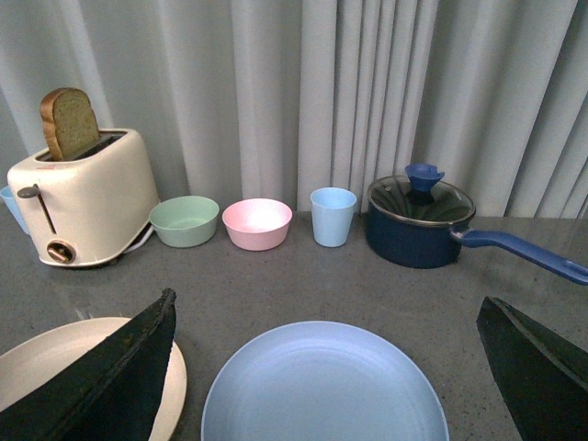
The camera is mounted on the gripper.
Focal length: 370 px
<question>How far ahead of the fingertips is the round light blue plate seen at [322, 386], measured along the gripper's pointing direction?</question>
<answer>6.7in.</answer>
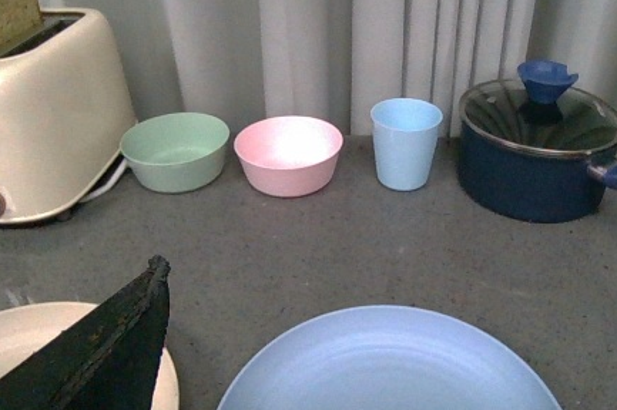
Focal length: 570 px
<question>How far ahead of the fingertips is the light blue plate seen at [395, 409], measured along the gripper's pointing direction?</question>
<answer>6.6in.</answer>
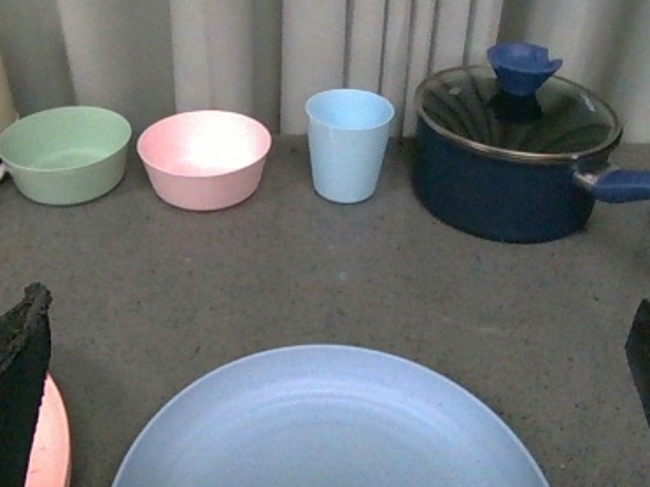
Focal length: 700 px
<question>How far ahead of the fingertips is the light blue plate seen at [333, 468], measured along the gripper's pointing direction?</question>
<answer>6.7in.</answer>
